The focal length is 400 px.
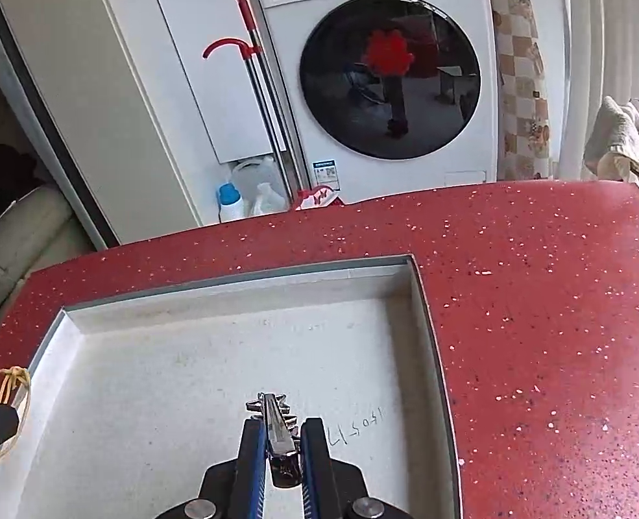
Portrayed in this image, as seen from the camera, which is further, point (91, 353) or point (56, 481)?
point (91, 353)

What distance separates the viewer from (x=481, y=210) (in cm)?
34.6

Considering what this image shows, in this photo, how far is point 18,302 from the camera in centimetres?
39.8

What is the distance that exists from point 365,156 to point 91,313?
99.8 centimetres

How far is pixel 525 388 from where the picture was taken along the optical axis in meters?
0.206

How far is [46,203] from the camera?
2.940 ft

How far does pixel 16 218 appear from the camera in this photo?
2.627 feet

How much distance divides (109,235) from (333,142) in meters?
0.697

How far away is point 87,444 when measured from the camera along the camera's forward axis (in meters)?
0.220

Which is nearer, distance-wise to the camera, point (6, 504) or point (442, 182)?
point (6, 504)

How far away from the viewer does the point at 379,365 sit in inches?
9.23

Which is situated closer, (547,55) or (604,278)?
(604,278)

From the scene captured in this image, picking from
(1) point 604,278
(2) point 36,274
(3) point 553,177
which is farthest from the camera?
(3) point 553,177

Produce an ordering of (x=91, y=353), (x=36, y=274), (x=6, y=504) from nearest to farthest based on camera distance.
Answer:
(x=6, y=504) < (x=91, y=353) < (x=36, y=274)

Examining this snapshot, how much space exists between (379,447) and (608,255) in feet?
0.840

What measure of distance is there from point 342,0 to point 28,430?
107.6cm

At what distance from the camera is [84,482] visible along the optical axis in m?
0.195

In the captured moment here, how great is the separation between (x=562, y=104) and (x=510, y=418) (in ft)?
4.273

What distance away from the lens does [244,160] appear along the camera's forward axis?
1.240 metres

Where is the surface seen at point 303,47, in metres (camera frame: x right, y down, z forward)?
(-0.027, -0.574, 0.963)

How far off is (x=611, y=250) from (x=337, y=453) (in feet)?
0.933

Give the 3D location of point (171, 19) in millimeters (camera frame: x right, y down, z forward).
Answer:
(-384, -699, 926)

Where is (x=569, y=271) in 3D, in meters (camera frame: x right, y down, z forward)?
(0.198, 0.000, 0.271)
